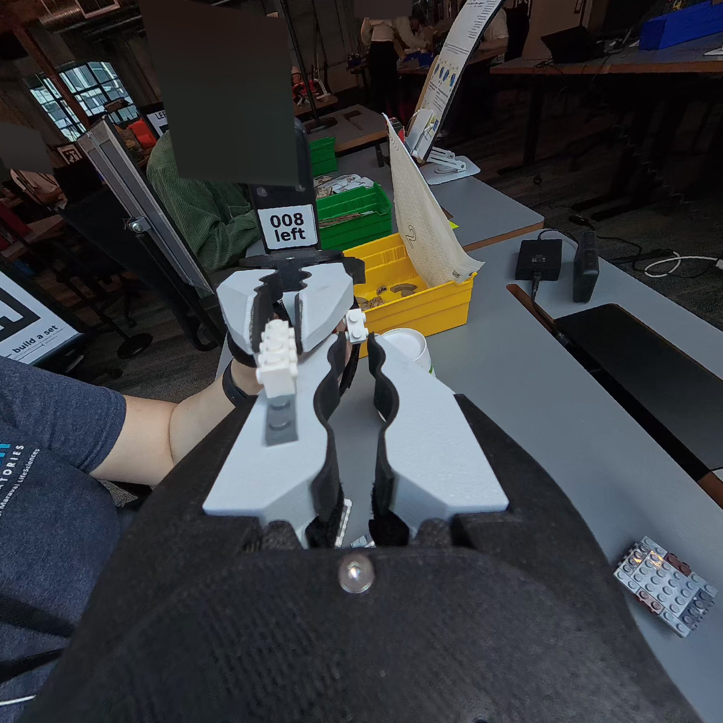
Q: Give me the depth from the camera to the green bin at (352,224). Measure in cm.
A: 68.7 cm.
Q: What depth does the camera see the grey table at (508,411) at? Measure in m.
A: 0.396 m.
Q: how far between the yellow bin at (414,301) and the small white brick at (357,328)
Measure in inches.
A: 13.0 in.
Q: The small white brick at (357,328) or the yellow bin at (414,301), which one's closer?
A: The small white brick.
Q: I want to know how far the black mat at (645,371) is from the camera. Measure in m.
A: 0.386 m.
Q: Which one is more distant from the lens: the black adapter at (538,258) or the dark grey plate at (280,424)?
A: The black adapter.
